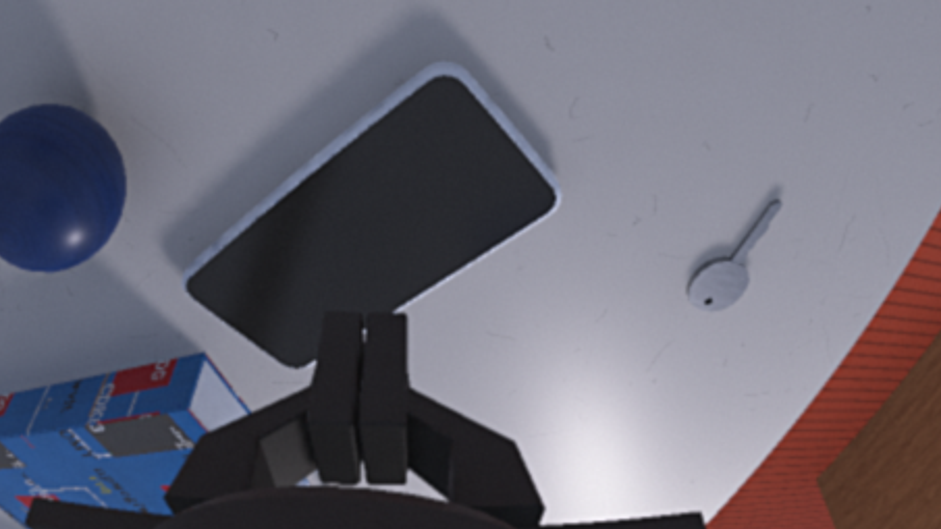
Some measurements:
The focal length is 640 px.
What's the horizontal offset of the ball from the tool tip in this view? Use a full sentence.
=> Lining my fingers up with the ball takes a sideways move of 3.9 in left.
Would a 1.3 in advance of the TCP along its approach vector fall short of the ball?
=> yes
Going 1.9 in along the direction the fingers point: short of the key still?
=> yes
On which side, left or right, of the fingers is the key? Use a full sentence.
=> The lateral correction needed for the key is to the right.
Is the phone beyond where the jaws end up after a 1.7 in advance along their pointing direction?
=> yes
